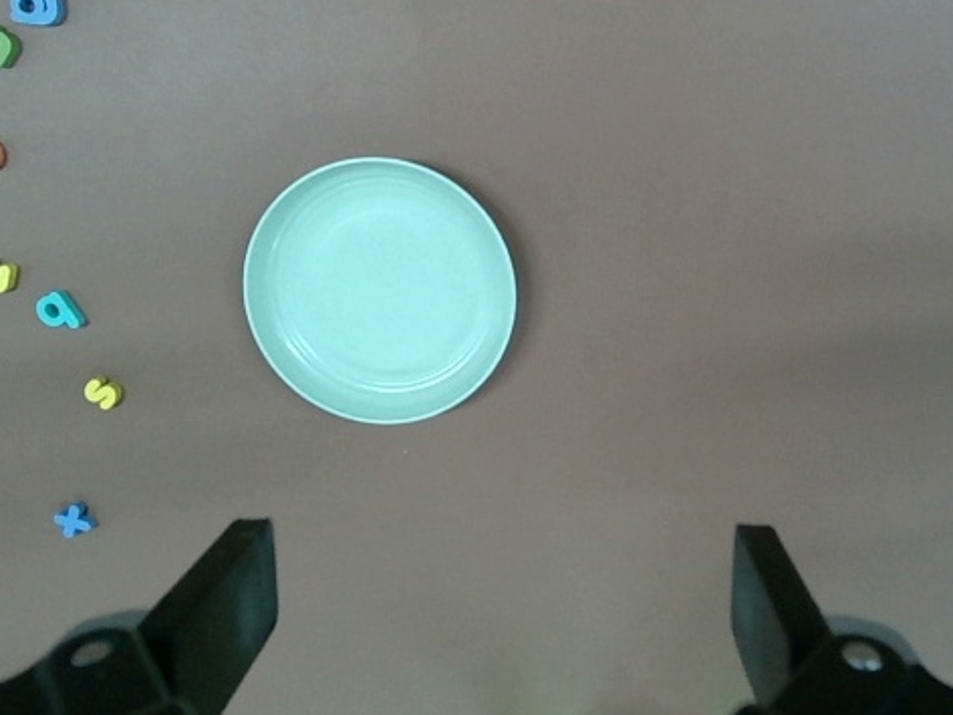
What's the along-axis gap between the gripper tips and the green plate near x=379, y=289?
The green plate near x=379, y=289: 0.421 metres.
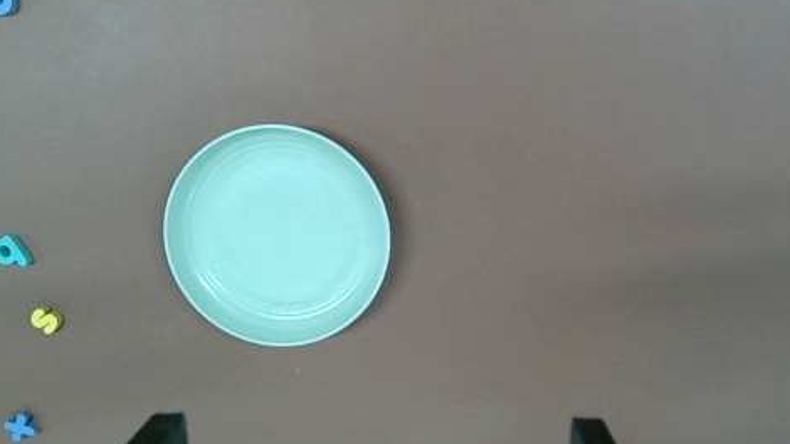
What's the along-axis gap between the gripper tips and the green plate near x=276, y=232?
The green plate near x=276, y=232: 0.422 metres.
